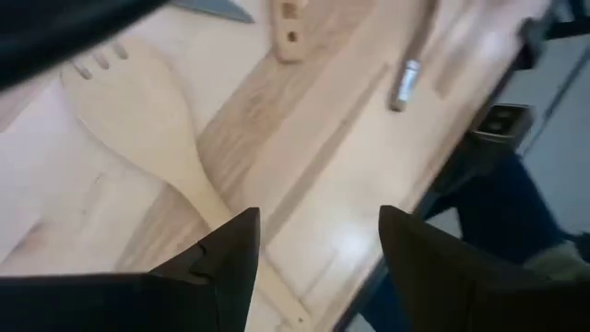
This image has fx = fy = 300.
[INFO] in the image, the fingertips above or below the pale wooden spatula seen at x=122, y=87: below
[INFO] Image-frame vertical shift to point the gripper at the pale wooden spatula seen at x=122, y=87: up
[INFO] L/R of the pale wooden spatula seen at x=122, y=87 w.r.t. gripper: left
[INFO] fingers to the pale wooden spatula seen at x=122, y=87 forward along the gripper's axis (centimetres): 10.5
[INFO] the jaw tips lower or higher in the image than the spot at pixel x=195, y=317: higher
